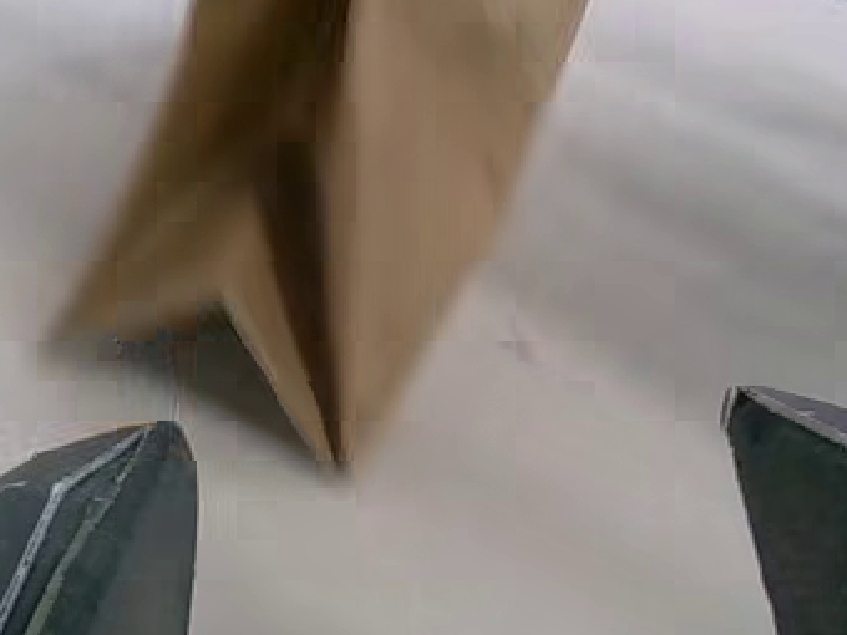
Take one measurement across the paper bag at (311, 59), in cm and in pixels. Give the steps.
True size ≈ 7.1 cm
Opposite edges: (186, 15), (529, 136)
Apparent size = √((529 - 186)² + (136 - 15)²) = 364 px
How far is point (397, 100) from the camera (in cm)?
17.6
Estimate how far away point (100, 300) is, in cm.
20.2
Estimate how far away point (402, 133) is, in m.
0.180
